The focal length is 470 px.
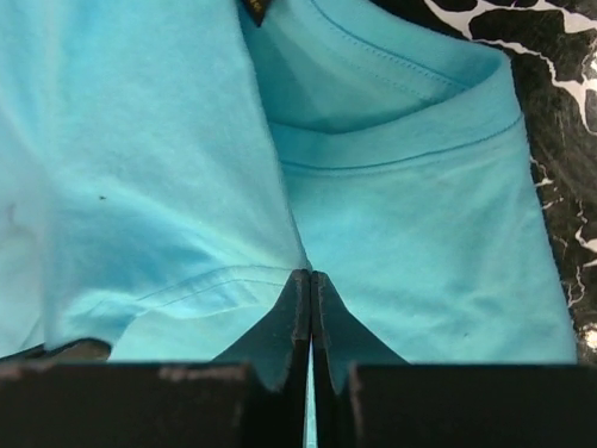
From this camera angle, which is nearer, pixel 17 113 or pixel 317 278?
pixel 317 278

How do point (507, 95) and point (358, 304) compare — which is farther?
point (358, 304)

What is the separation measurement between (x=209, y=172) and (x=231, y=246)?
0.112 feet

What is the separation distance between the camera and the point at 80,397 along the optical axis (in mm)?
33

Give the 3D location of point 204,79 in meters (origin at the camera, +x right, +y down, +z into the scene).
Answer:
(-0.036, -0.056, 0.180)

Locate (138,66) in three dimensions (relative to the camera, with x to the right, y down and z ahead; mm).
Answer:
(-65, -65, 193)

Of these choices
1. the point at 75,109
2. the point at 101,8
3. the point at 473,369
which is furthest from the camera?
the point at 75,109

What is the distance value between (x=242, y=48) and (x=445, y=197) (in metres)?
0.093

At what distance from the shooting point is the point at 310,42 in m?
0.160

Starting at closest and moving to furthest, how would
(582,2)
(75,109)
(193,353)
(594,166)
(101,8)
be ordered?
(582,2) < (594,166) < (101,8) < (75,109) < (193,353)

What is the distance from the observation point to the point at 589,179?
0.518 feet

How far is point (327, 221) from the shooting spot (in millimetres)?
206

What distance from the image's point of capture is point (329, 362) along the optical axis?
0.078 meters

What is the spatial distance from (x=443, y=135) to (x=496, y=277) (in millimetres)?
67

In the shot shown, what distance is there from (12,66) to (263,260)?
149 mm

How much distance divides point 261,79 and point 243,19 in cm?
2.2

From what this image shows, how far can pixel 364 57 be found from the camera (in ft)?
0.514

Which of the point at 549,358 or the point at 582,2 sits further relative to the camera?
the point at 549,358

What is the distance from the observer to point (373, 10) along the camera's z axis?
148mm

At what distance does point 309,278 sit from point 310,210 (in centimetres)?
7.0

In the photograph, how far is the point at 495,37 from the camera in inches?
5.72

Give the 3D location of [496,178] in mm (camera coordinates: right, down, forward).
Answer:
(71, -16, 163)

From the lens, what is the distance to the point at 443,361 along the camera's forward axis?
22.2 cm
